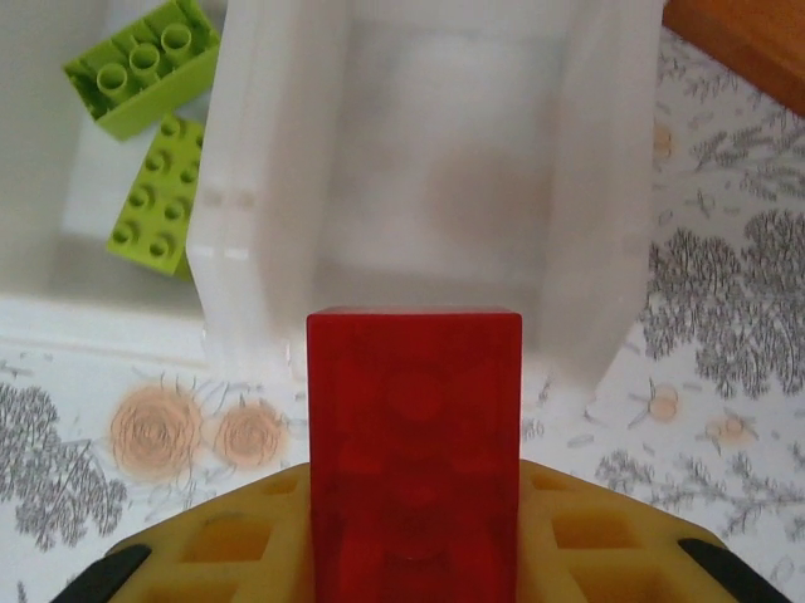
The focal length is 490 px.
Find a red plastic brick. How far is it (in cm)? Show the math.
Location: (415, 392)
Opposite edges: (311, 456), (517, 456)
Span in the image = 517 - 311 = 206 px
Physical span: about 2.8 cm
Distance from the camera = focal length * physical span / span in the image = 490 * 2.8 / 206 = 6.7 cm
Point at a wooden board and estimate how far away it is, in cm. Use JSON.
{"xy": [756, 37], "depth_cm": 20.8}
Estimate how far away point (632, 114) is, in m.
0.141
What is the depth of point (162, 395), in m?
0.214
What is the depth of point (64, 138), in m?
0.217
